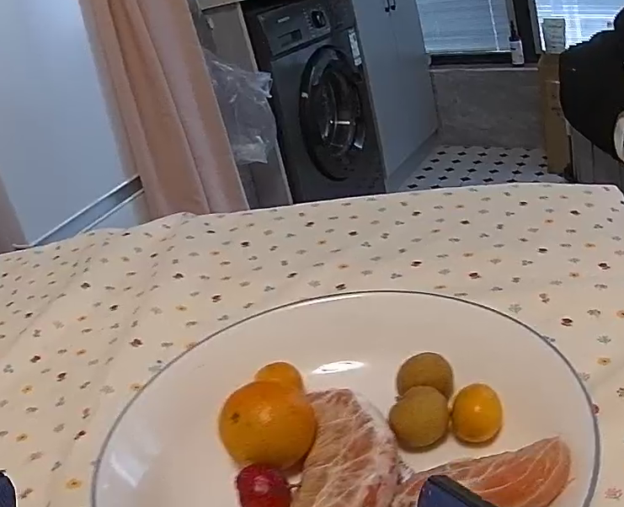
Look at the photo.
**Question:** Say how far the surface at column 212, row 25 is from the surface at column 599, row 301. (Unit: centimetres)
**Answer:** About 146.2 centimetres

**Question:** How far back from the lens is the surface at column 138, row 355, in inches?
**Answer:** About 15.0 inches

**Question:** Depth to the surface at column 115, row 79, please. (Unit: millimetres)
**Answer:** About 1220 millimetres

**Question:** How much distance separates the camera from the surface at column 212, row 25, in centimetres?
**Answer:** About 159.4 centimetres

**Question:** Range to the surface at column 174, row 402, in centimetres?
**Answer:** About 29.1 centimetres

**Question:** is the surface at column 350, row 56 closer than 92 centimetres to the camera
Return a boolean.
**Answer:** False

